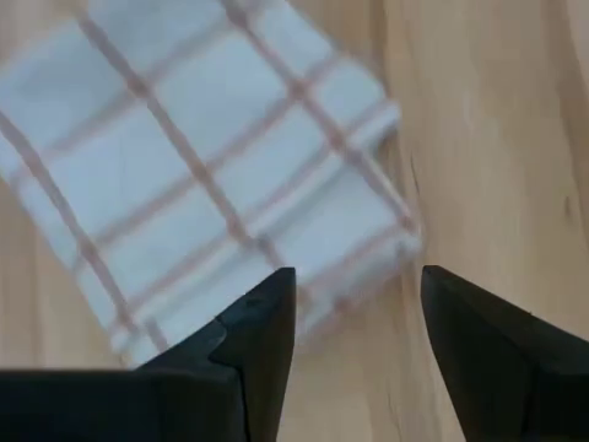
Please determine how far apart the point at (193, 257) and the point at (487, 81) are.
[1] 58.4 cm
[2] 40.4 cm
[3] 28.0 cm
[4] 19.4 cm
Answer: 4
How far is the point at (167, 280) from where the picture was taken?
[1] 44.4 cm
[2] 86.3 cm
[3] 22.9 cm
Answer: 3
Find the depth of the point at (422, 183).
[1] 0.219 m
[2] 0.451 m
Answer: 1
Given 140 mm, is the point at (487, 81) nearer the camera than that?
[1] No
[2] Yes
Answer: 1
